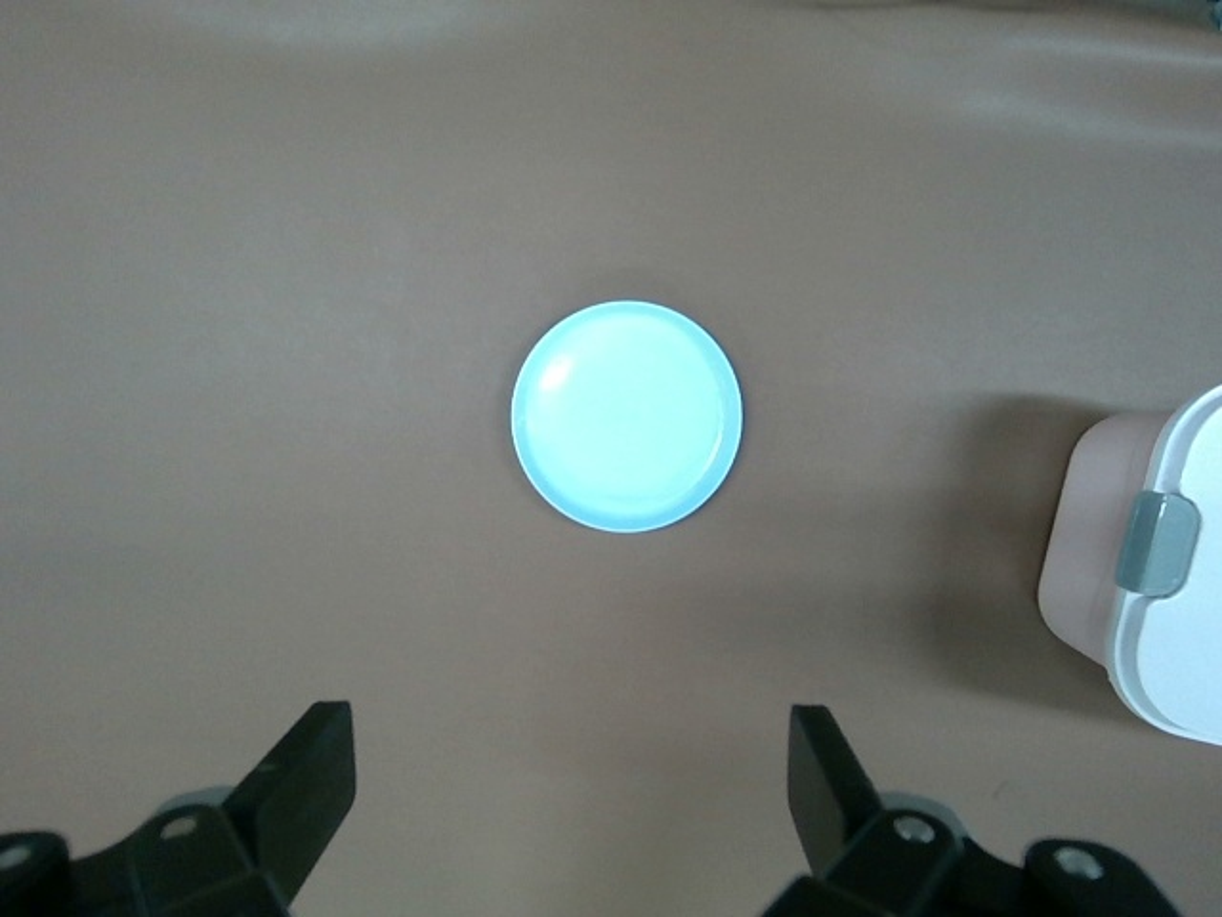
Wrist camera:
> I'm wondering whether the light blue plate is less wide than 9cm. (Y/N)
N
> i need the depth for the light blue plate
The camera depth at the light blue plate is 60.7cm.
